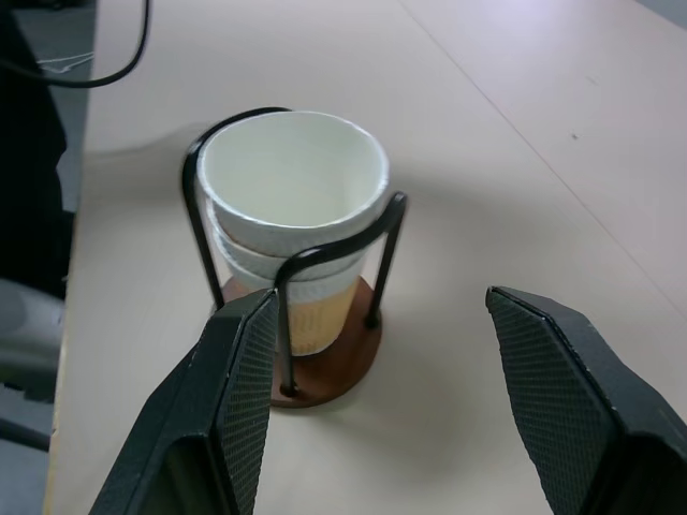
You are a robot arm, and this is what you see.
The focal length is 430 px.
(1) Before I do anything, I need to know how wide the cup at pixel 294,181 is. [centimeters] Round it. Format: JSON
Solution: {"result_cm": 7}
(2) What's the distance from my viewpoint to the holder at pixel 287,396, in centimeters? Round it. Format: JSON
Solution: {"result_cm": 23}
